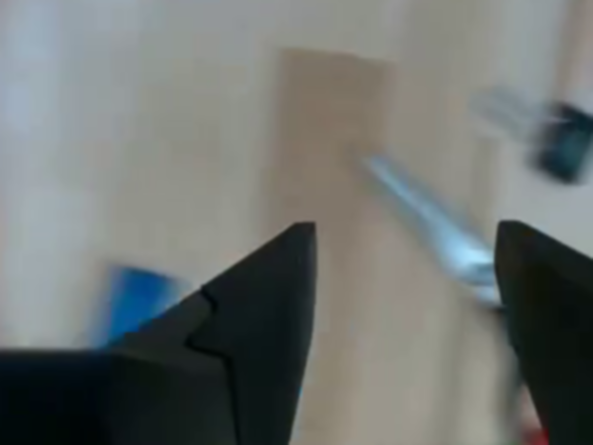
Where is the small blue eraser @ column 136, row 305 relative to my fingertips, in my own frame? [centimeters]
Left 9.4 cm, then down 6.8 cm, then forward 7.6 cm.
